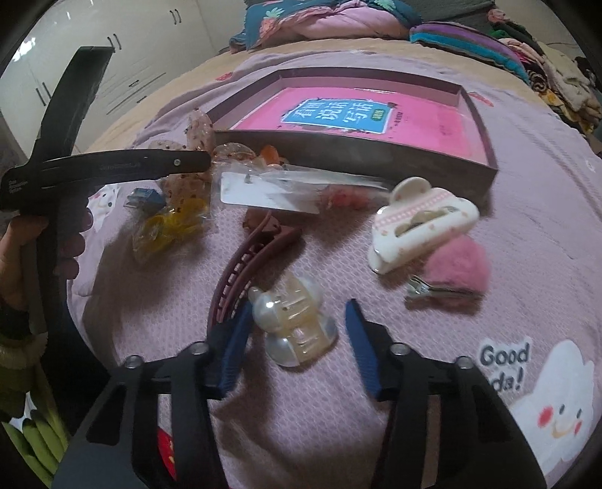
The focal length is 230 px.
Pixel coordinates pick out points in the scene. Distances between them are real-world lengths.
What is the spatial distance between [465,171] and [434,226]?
5.6cm

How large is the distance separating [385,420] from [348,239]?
4.31 inches

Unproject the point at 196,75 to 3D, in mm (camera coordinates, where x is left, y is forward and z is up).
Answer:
(507, 820, 847)

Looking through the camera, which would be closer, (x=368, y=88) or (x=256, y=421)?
(x=256, y=421)

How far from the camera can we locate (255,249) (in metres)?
0.131

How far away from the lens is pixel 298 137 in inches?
6.53

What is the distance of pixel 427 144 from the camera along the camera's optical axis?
186 mm

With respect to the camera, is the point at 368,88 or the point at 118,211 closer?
the point at 118,211

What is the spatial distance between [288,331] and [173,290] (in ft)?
0.318

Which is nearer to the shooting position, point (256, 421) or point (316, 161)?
point (256, 421)

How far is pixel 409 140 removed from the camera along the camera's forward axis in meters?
0.194

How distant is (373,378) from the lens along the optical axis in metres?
0.070

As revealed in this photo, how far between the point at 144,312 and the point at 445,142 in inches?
12.37

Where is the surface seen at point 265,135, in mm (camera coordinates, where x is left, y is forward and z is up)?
(28, 177, 94)

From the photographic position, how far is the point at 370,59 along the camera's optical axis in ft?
1.293

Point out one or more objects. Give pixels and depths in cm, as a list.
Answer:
- pink fuzzy clip [457, 268]: 9.9 cm
- maroon clip [248, 267]: 12.4 cm

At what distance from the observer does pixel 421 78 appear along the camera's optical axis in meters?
0.232

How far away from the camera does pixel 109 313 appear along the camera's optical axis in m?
0.147
